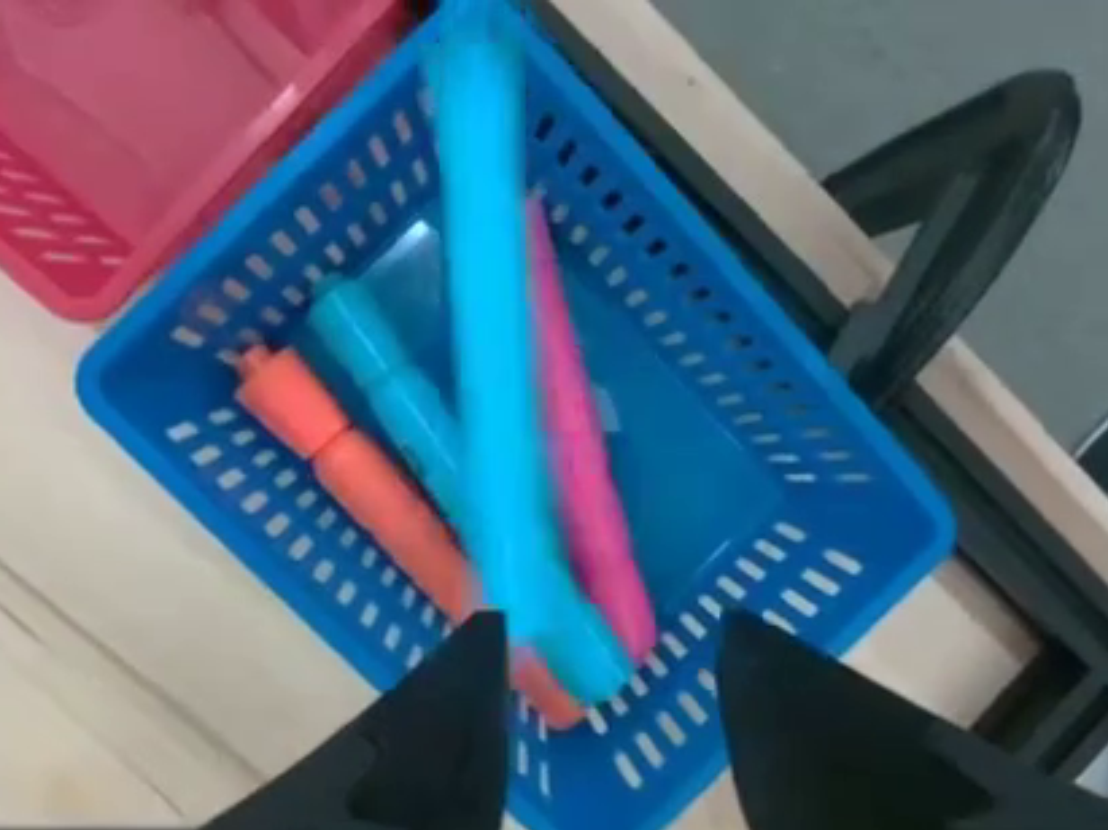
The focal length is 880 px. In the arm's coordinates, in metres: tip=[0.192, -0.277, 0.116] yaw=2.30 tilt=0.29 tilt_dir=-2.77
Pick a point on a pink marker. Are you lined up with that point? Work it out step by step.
Pink marker: at (589, 502)
Going straight down, the gripper lands at: (534, 534)
Gap right in the image ≈ 0.016 m
Gap up in the image ≈ 0.006 m
Image right, in the arm's axes = (cos(yaw), sin(yaw)) = (cos(2.30), sin(2.30)) = (-0.666, 0.746)
Image up, in the arm's axes = (-sin(yaw), cos(yaw)) = (-0.746, -0.666)
Move = gap right × image right + gap up × image up = 0.016 × (-0.666, 0.746) + 0.006 × (-0.746, -0.666) = (-0.015, 0.008) m
New position = tip + move = (0.192, -0.277) + (-0.015, 0.008) = (0.177, -0.269) m
Distance to move = √((-0.015)² + 0.008²) = 0.017 m
Lined up (within 0.02 m)? 0.017 < 0.02, so yes
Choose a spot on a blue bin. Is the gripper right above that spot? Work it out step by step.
Blue bin: at (785, 510)
Going straight down, the gripper lands at: (534, 534)
Gap right in the image ≈ 0.072 m
Gap up in the image ≈ 0.001 m
Image right, in the arm's axes = (cos(yaw), sin(yaw)) = (cos(2.30), sin(2.30)) = (-0.666, 0.746)
Image up, in the arm's axes = (-sin(yaw), cos(yaw)) = (-0.746, -0.666)
Move = gap right × image right + gap up × image up = 0.072 × (-0.666, 0.746) + 0.001 × (-0.746, -0.666) = (-0.049, 0.053) m
New position = tip + move = (0.192, -0.277) + (-0.049, 0.053) = (0.143, -0.224) m
Distance to move = √((-0.049)² + 0.053²) = 0.072 m
Lined up (within 0.02 m)? 0.072 ≥ 0.02, so no
